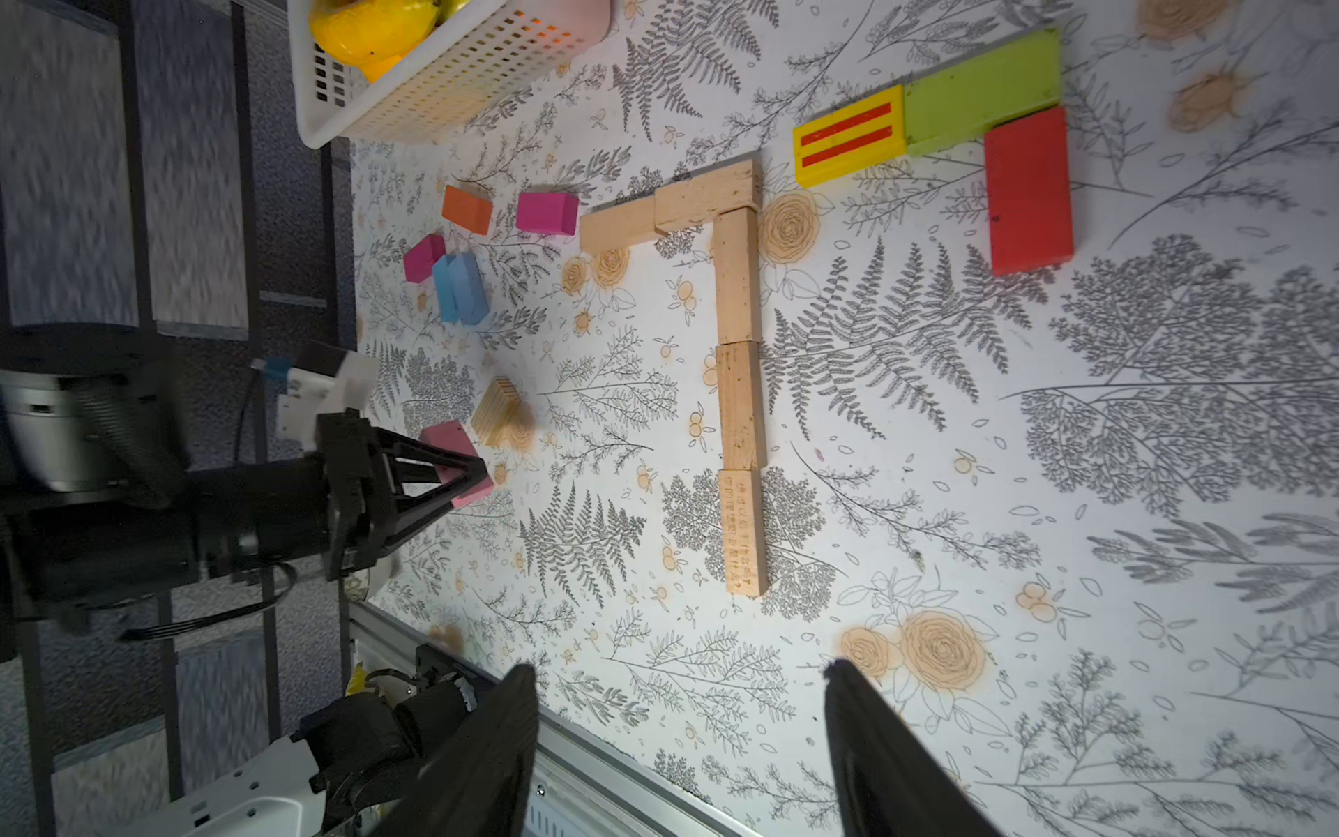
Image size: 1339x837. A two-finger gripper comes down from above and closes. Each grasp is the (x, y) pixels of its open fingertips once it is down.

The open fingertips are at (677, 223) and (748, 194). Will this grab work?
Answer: No

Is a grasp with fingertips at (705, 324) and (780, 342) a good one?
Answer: Yes

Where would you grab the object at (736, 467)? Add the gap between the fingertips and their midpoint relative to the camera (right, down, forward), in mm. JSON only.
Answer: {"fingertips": [[707, 371], [776, 255]], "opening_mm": 81, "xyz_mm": [42, -64, 304]}

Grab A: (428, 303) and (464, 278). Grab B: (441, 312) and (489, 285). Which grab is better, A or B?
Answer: B

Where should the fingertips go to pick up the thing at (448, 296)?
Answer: [[460, 332], [467, 241]]

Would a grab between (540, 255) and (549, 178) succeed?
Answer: Yes

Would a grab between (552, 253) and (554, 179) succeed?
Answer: Yes

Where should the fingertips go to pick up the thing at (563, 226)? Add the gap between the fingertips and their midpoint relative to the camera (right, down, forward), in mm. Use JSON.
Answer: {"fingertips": [[547, 249], [553, 184]], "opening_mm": 50, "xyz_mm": [-108, -163, 402]}

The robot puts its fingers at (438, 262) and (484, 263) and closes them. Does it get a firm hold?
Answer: No

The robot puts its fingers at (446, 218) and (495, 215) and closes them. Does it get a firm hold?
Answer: Yes

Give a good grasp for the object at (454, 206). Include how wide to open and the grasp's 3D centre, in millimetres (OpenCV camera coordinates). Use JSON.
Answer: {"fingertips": [[478, 243], [489, 190]], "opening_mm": 48, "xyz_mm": [-187, -186, 456]}

